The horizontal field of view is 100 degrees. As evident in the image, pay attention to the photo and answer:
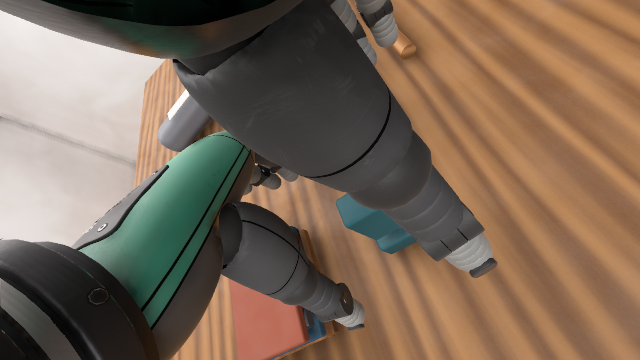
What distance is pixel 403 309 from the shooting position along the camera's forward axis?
0.958ft

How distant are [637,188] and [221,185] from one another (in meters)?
0.327

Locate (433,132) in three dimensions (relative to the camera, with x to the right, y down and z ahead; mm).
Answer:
(145, -60, 342)

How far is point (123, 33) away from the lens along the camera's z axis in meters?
0.016

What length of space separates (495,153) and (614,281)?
142 mm

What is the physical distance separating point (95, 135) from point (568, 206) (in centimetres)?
323.7

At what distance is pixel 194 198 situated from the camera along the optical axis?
8.8 cm

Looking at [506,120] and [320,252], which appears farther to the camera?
[320,252]

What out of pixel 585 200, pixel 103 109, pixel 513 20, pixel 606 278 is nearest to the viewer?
pixel 606 278

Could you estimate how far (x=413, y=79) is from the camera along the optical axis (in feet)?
1.269

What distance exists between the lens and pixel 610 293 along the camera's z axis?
0.214 meters

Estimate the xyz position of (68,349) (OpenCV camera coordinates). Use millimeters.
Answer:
(-44, 30, 47)

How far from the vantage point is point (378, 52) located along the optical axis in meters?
0.443

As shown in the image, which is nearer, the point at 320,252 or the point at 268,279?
the point at 268,279

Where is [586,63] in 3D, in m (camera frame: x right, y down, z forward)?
(0.273, -0.119, 0.276)

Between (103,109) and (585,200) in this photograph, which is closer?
(585,200)

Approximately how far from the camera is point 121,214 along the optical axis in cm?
8.0

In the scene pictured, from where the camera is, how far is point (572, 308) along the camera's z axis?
222 mm

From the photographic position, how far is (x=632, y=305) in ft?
0.674

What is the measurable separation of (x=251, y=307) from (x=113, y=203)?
2.784m

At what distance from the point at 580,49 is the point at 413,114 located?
0.176 m

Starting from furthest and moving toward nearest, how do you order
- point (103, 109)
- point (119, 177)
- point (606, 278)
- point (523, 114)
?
1. point (119, 177)
2. point (103, 109)
3. point (523, 114)
4. point (606, 278)

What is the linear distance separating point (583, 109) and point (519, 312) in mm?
205
